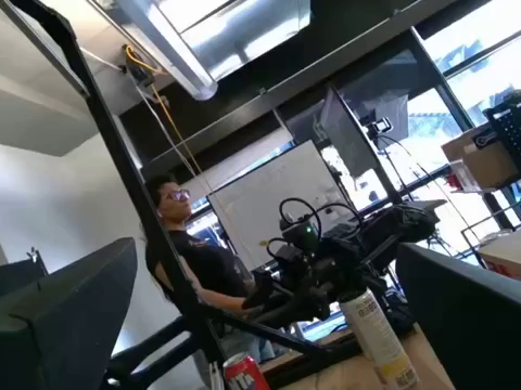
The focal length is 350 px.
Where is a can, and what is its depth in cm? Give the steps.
Pixel: (366, 319)
Edges: (364, 353), (395, 335)
Size in pixels = √((395 − 364)² + (353 − 335)²) = 36 px
Actual size ≈ 5.6 cm
Distance = focal length × actual size / size in pixels = 350 × 5.6 / 36 = 54.4 cm
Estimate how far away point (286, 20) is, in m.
2.83
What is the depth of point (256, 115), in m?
3.21
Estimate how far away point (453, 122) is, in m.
2.92
